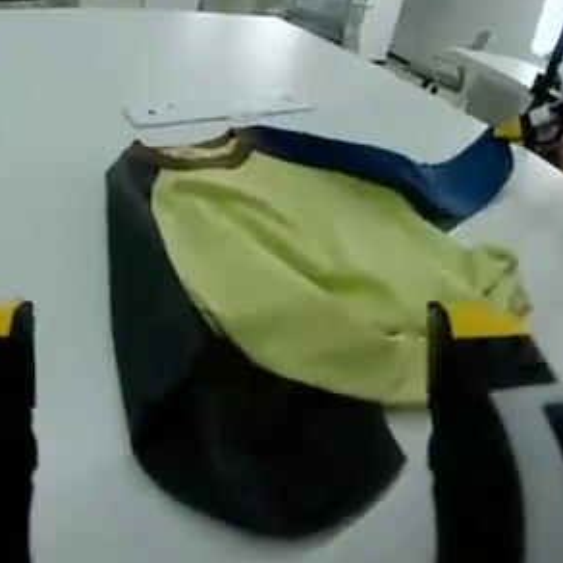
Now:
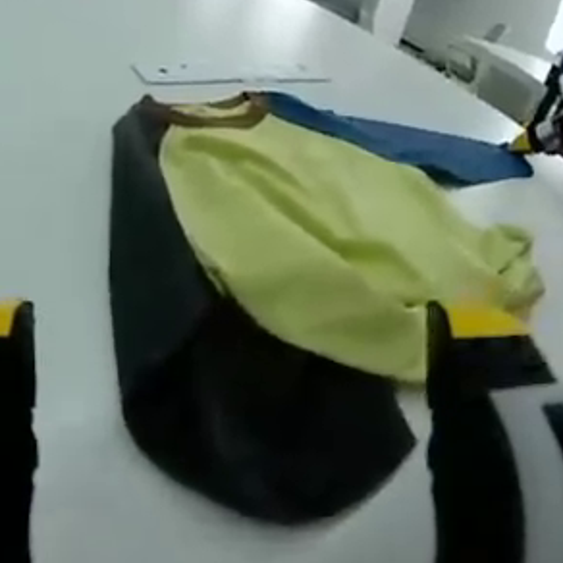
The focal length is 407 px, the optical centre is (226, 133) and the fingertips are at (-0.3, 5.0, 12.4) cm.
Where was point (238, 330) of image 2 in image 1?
[233, 366]
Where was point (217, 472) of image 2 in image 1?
[219, 493]
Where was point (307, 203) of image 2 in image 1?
[293, 239]
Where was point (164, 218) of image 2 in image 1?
[159, 262]
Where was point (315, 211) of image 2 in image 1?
[301, 246]
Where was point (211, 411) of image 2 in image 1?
[210, 439]
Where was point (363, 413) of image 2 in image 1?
[354, 435]
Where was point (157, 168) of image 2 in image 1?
[149, 212]
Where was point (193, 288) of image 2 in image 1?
[189, 327]
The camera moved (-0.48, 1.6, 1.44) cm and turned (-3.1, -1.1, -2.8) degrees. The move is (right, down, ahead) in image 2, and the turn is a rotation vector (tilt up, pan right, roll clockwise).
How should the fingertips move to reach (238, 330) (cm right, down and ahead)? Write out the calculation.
In image 1: (233, 366)
Lens distortion: too large to triangulate
Depth by eye ≈ 19.0 cm
Right of the camera ≈ 0.6 cm
Down from the camera ≈ 10.0 cm
From the fingertips = (right, down, depth) - fingertips = (0.6, 10.0, 19.0) - (-0.3, 5.0, 12.4) = (0.9, 5.0, 6.6) cm
Between the fingers? no
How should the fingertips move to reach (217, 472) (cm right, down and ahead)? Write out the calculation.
In image 1: (219, 493)
Lens distortion: too large to triangulate
Depth by eye ≈ 12.4 cm
Right of the camera ≈ -0.4 cm
Down from the camera ≈ 14.0 cm
From the fingertips = (right, down, depth) - fingertips = (-0.4, 14.0, 12.4) - (-0.3, 5.0, 12.4) = (-0.1, 9.0, 0.0) cm
Between the fingers? no
